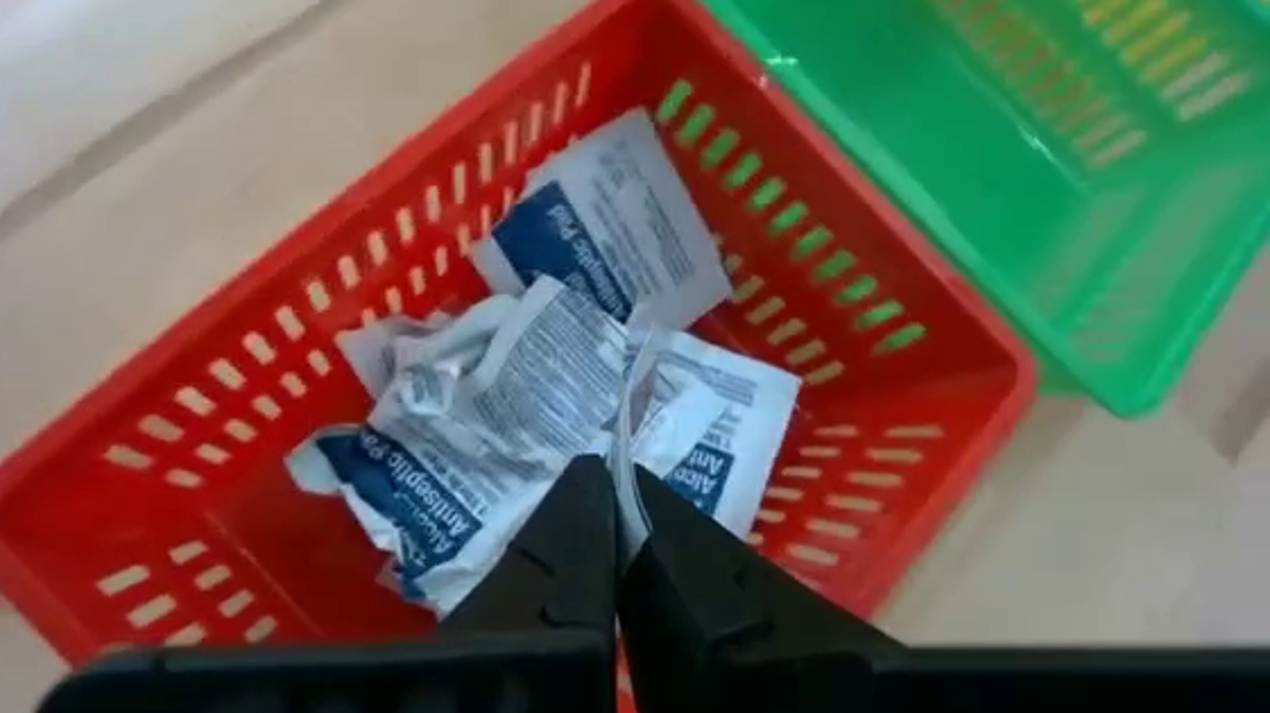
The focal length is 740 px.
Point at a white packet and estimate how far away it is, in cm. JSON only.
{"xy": [603, 229], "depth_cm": 16.7}
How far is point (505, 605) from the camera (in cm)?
6.4
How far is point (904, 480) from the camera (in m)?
0.143
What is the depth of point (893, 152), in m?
0.212
